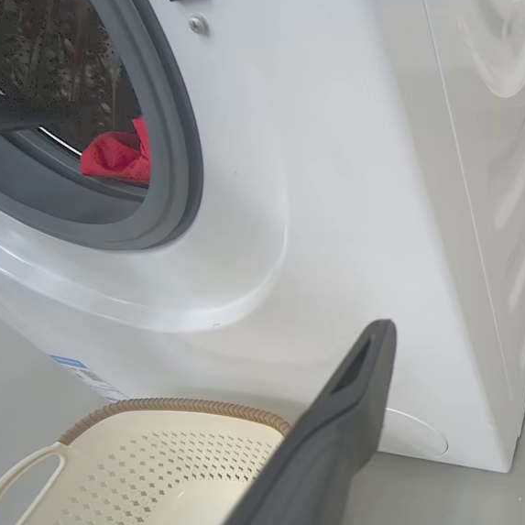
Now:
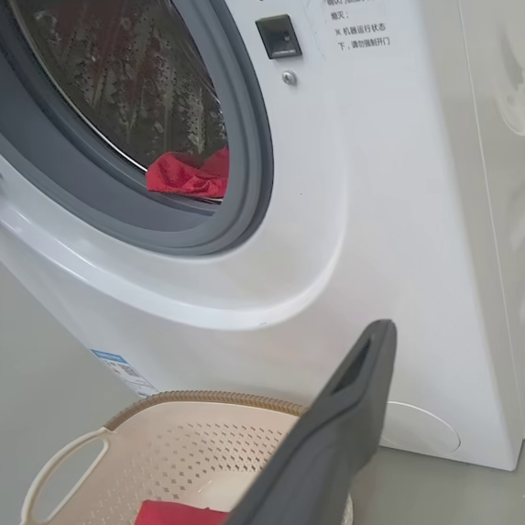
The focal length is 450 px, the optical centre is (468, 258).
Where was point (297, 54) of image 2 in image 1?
out of view
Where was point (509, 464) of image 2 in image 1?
[503, 466]
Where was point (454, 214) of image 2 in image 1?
[415, 190]
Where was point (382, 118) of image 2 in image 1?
[311, 68]
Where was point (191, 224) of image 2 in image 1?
[125, 215]
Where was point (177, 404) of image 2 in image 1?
[138, 413]
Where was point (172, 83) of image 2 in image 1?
[115, 58]
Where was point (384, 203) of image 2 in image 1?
[329, 180]
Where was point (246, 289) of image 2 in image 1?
[197, 286]
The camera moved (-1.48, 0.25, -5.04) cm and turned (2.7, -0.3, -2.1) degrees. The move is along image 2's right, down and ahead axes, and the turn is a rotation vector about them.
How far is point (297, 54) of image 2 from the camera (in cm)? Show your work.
Same point in image 1: out of view, so can't triangulate
Depth ~ 24.3 cm
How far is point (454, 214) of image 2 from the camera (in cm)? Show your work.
Same point in image 1: (415, 190)
Lens distortion: small
Corrected for the turn = (415, 190) rotated by (-2.7, 0.3, 2.1) degrees = (420, 210)
Shift in x = 420 - 454 = -34 px
Pixels from centre = 420 - 468 = -48 px
Depth = (focal length * move right - pixels from centre * move ahead) / shift = (450 * (-1.48) - (-48) * (-5.04)) / (-34) = (-666 - 241.92) / (-34) = -907.92 / (-34) = 26.7 cm
